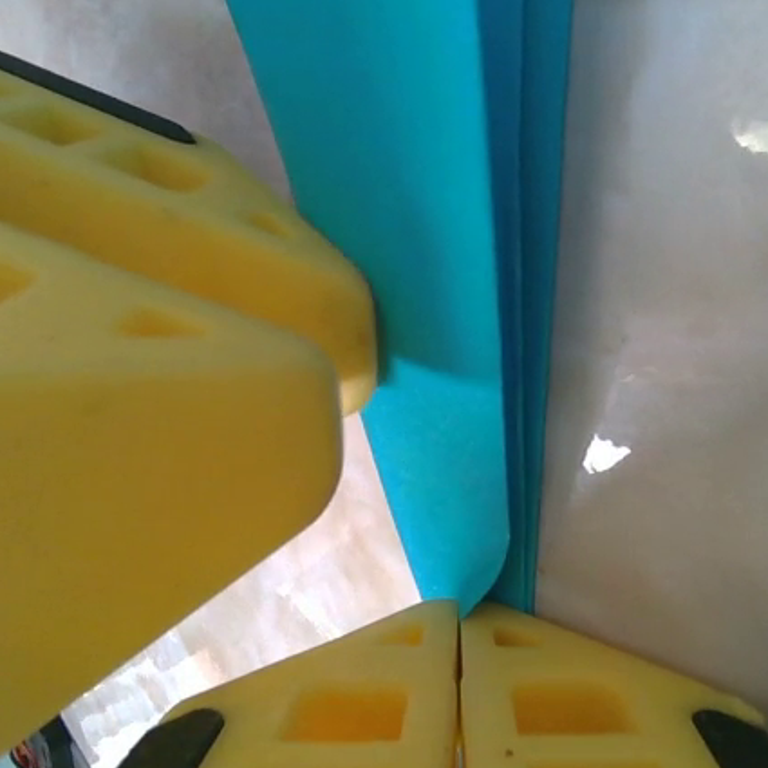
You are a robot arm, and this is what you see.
1. To get my fingers lined up with the layered paper located at (423, 196), which way and how far do I move sideways? Measure in mm.
Left by 4 millimeters
2. Find how much the layered paper located at (423, 196) is above or below the end effector axis, per the wrist camera. Measure in mm.
Up by 57 millimeters
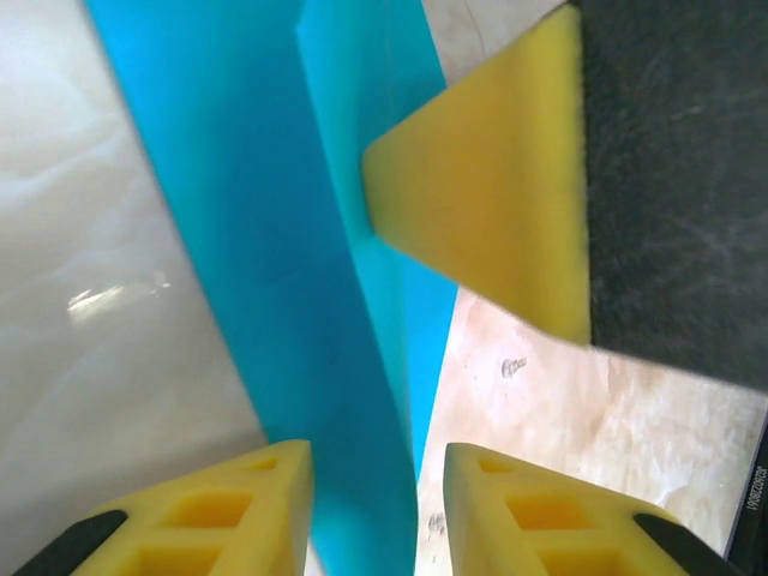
3. To get my fingers lined up with the paper located at (277, 180), which way and how far do I move sideways? Measure in mm.
Left by 21 millimeters
4. Find how much the paper located at (277, 180) is above or below the end effector axis, per the wrist camera. Measure in mm.
Up by 50 millimeters
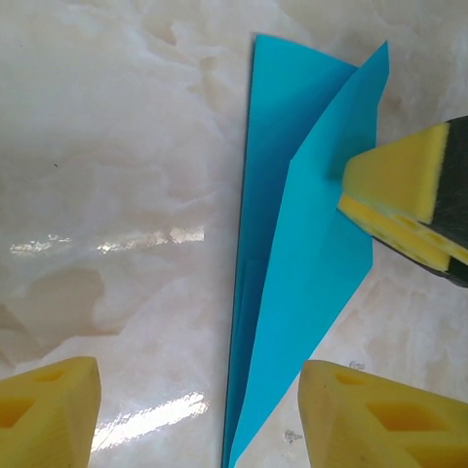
5. To get my fingers lined up with the paper located at (301, 263), which way and how far do I move sideways? Measure in mm.
Right by 46 millimeters
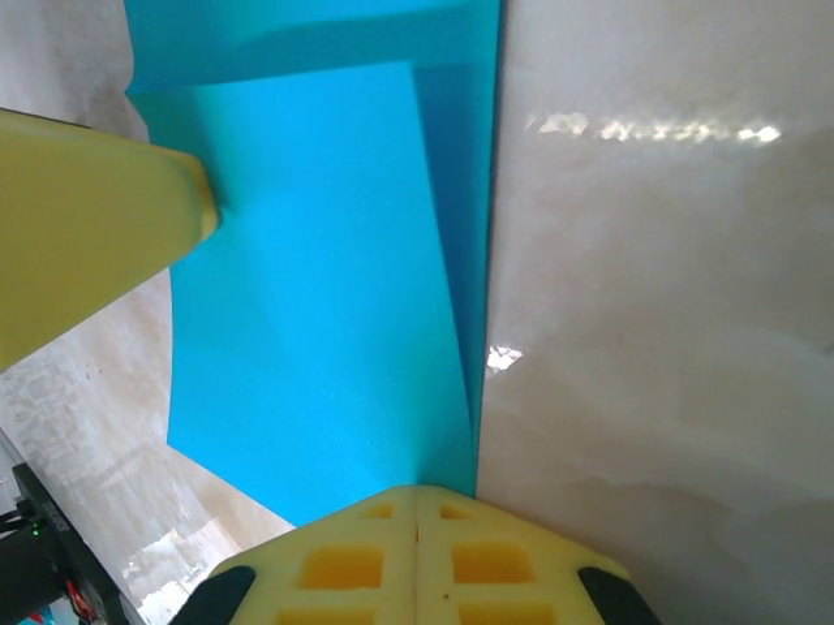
6. To get my fingers lined up with the folded sheet located at (314, 327), which way and how far do I move sideways? Measure in mm.
Left by 20 millimeters
